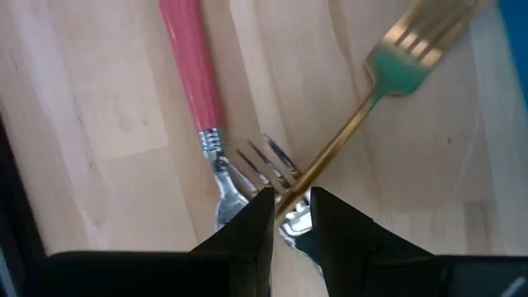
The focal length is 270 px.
Is the gold fork at (355, 116) past the 0.077 m mark from the gripper's fingertips when measured in a straight line?
Answer: no
If the goal is to widen the gap to the red-handled fork at (194, 75), should the gripper travel up or down in the image?
Answer: down
To keep away from the red-handled fork at (194, 75), should the gripper head left or head right?
Answer: right
